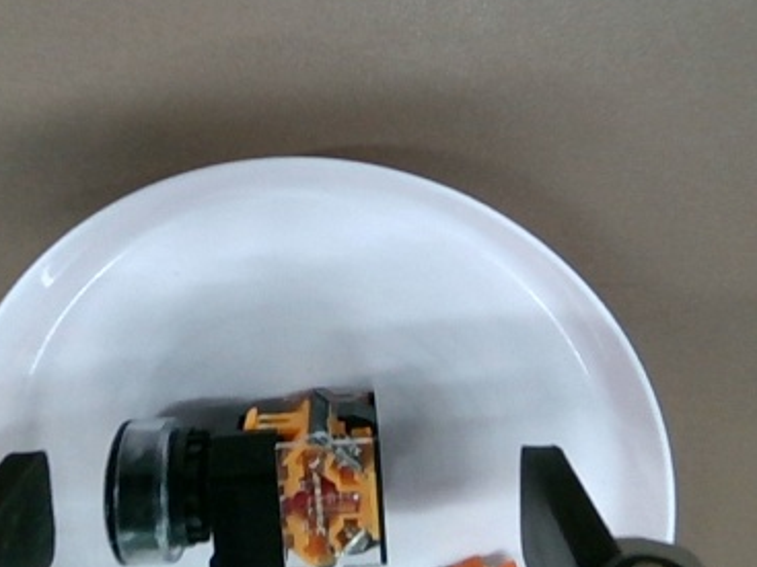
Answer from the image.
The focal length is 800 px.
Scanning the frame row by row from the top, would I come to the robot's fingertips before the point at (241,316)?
No

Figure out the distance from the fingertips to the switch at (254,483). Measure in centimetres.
Approx. 3.1 centimetres

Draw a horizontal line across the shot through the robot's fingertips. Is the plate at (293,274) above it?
Yes

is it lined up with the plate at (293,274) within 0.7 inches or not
No

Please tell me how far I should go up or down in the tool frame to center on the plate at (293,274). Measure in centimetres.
2.9 centimetres up

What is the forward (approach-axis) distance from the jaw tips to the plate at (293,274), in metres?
Approx. 0.043 metres

